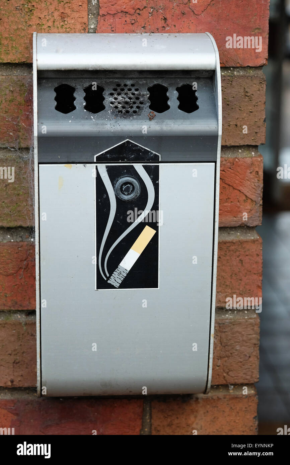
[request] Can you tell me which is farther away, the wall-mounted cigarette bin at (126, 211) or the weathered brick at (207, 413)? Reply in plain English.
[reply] Between the wall-mounted cigarette bin at (126, 211) and the weathered brick at (207, 413), the more distant from the lens is the weathered brick.
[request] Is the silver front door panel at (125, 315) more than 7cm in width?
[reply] Yes.
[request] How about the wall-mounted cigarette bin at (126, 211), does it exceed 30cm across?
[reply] No.
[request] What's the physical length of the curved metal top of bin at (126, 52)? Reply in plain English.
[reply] At its longest, the curved metal top of bin at (126, 52) measures roughly 15cm.
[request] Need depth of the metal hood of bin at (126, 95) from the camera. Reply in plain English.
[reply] The z-distance from the camera to the metal hood of bin at (126, 95) is 68cm.
